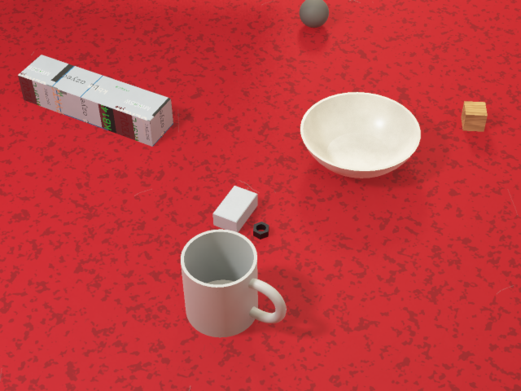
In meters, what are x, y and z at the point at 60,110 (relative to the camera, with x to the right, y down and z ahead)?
(-0.242, -0.103, 1.109)

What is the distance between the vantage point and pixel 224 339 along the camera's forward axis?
875 mm

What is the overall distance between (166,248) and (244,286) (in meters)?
0.150

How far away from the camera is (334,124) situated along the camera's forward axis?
42.33 inches

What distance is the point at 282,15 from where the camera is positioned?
1259 millimetres

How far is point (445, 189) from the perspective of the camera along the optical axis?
1017 millimetres

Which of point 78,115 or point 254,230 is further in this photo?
point 78,115

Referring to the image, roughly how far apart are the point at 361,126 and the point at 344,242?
0.178 meters

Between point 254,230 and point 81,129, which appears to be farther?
point 81,129

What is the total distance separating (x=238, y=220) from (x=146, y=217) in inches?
4.08

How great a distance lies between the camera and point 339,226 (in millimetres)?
979

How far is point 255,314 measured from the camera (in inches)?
34.22

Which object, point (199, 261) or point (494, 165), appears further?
point (494, 165)

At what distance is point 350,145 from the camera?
1.063m

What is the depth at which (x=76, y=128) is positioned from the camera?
3.592 feet

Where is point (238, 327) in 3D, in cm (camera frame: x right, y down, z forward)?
(-2.1, 12.5, 87.3)

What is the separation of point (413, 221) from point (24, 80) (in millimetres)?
495
